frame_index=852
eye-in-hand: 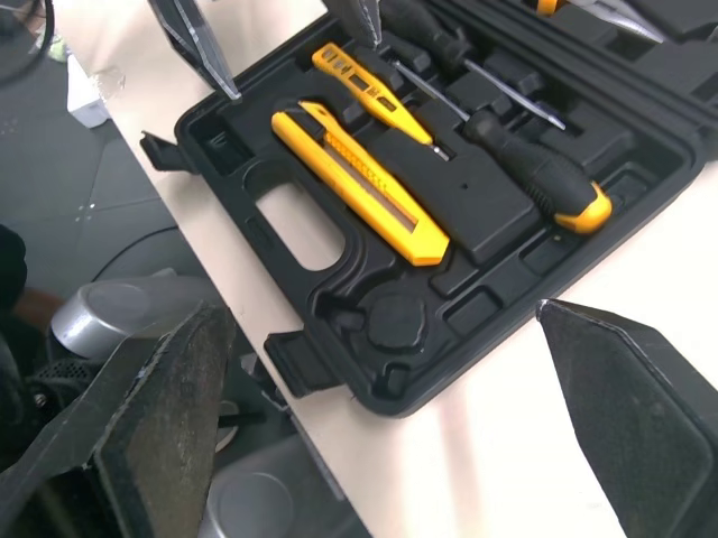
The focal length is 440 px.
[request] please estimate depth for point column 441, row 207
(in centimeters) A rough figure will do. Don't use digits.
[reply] twenty-two centimetres
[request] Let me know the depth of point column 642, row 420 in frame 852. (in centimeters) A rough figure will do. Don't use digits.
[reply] seven centimetres
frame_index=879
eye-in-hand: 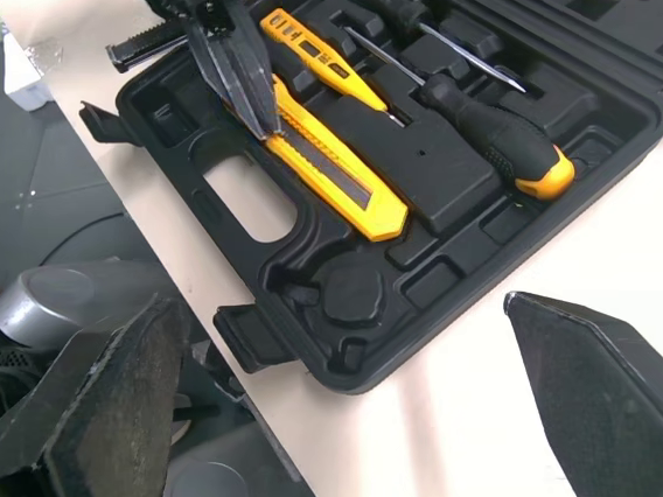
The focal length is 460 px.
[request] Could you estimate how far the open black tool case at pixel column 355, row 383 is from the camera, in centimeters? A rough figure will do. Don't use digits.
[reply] eighteen centimetres
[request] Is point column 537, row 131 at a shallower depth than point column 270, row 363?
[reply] no
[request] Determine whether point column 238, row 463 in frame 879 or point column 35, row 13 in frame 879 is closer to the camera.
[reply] point column 238, row 463 in frame 879
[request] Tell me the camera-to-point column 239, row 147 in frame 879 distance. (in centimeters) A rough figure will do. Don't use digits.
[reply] twenty-six centimetres
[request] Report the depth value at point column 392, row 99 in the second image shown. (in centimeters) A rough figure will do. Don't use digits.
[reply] twenty-four centimetres
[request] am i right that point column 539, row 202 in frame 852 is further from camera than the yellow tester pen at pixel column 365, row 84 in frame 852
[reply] no
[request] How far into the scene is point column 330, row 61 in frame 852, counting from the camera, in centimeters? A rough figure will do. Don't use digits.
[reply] twenty-eight centimetres
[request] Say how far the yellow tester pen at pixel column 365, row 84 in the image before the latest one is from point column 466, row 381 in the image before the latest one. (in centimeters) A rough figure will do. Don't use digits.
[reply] eighteen centimetres
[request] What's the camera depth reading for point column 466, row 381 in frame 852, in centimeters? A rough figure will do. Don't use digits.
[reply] twenty centimetres
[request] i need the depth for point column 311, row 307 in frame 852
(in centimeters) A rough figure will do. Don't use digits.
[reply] twenty-one centimetres
